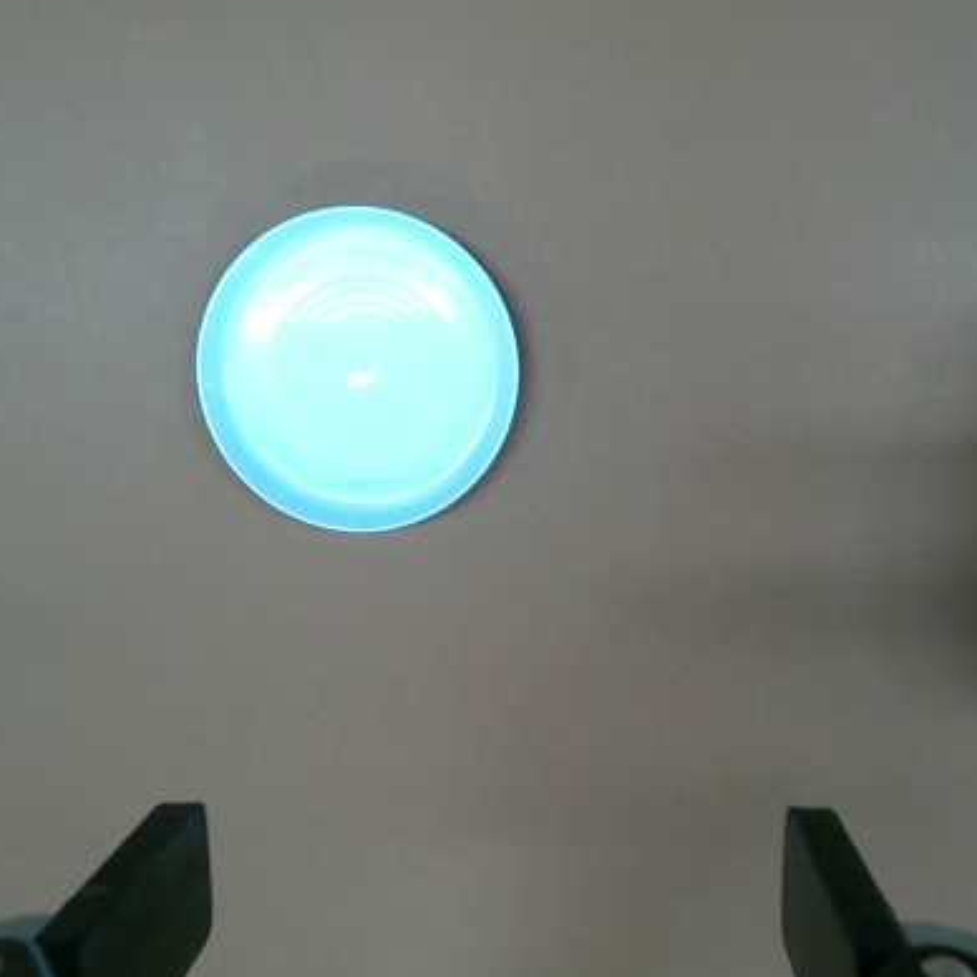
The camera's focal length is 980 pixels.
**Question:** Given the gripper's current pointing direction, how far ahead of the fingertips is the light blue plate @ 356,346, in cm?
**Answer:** 41.9 centimeters.

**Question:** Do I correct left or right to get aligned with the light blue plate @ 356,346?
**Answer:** Left.

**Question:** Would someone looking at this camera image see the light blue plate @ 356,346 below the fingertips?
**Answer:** No.

